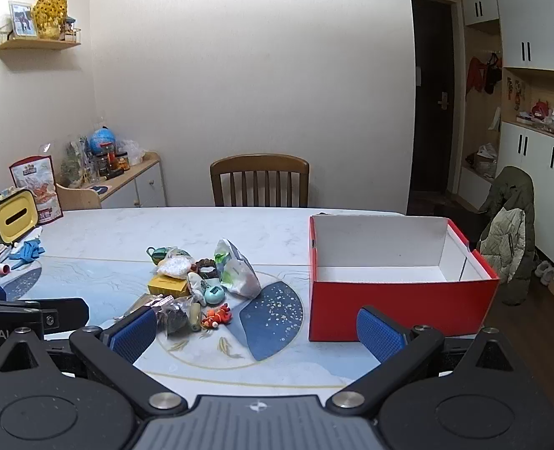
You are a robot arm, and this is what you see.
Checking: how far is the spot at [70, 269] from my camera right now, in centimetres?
61 cm
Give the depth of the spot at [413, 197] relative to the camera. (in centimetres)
301 cm
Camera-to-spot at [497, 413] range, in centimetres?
4 cm
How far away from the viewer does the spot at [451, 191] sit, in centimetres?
300 cm
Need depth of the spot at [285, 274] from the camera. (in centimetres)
59 cm
